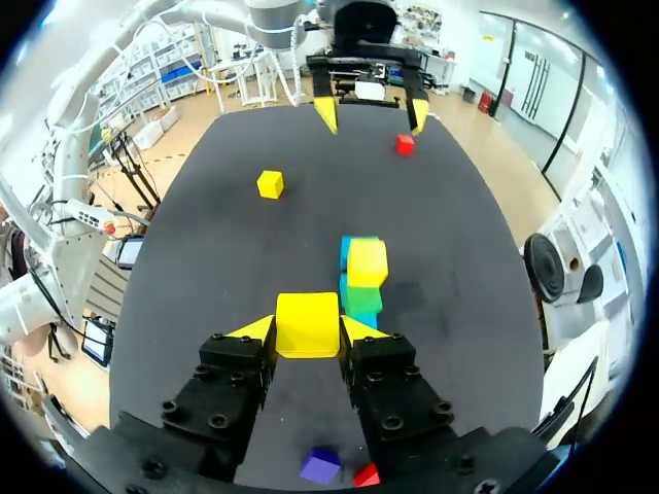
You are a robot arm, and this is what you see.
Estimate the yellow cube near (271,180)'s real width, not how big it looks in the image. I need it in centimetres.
4.0 cm

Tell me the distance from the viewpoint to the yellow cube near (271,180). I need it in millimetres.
316 mm

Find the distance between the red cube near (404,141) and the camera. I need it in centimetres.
38.0 cm

